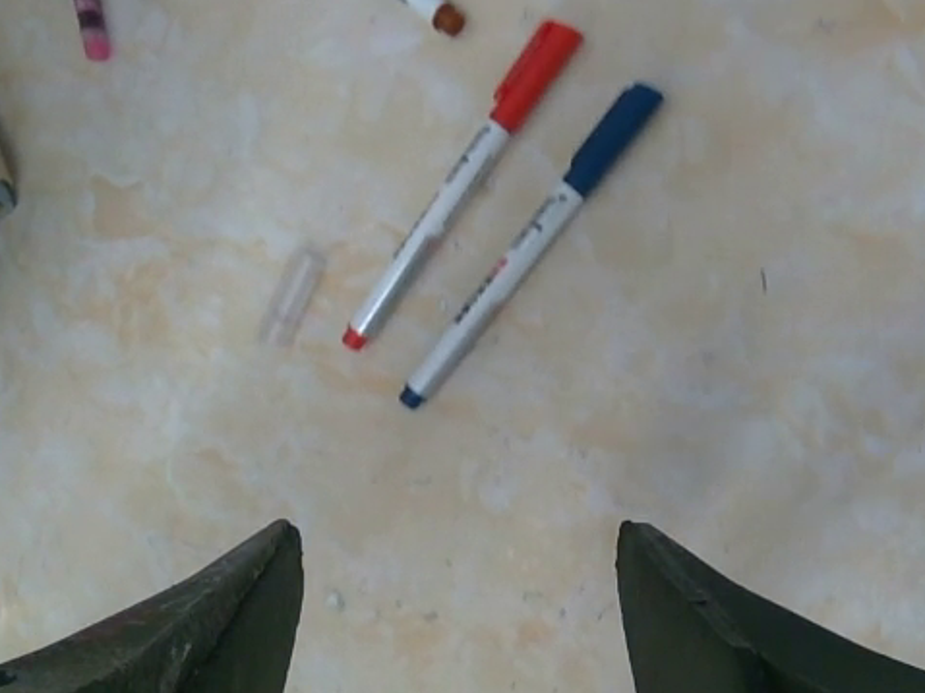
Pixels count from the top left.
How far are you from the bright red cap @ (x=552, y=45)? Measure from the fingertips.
7.5 in

